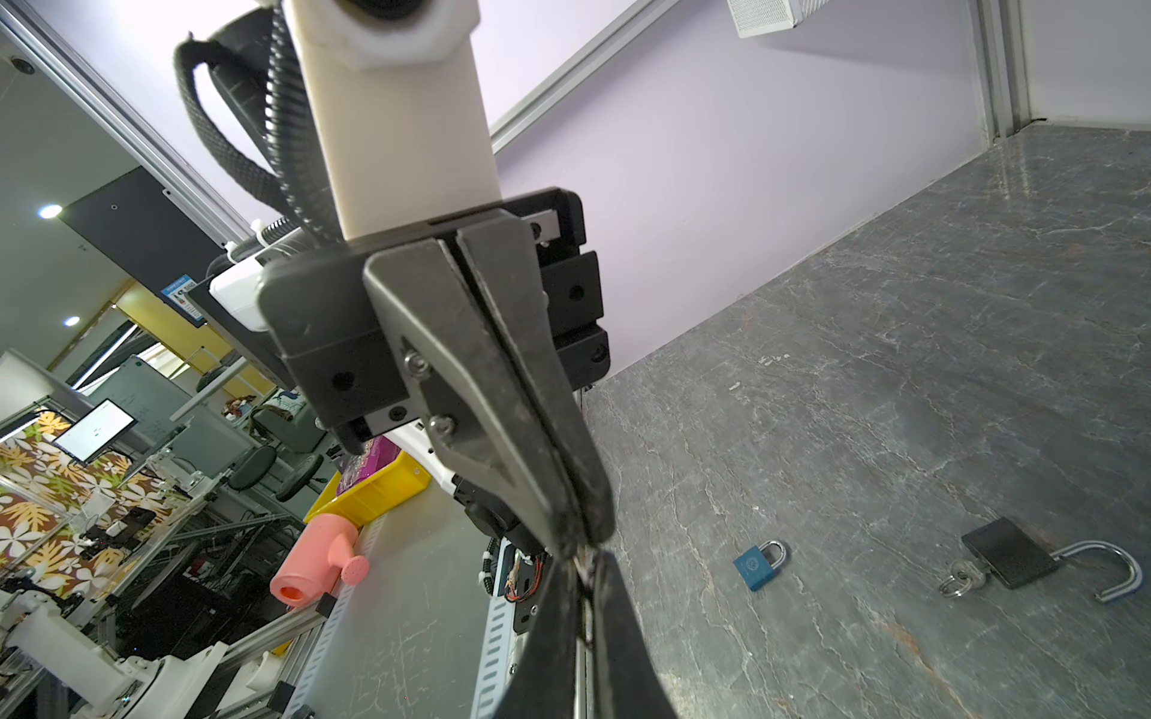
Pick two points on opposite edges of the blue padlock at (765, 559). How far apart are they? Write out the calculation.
Real span ≈ 4.4 cm
Opposite edges: (743, 577), (784, 545)
Span in pixels = √((784 − 743)² + (577 − 545)²) = 52 px
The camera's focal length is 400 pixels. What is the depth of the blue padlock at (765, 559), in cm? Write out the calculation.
Distance = focal length × real span ÷ span in pixels = 400 × 4.4 ÷ 52 = 33.8 cm
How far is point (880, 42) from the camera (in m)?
0.537
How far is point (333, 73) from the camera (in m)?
0.090
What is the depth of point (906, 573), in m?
0.282
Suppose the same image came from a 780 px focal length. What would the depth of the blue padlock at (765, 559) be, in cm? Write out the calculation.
Distance = focal length × real span ÷ span in pixels = 780 × 4.4 ÷ 52 = 66.0 cm
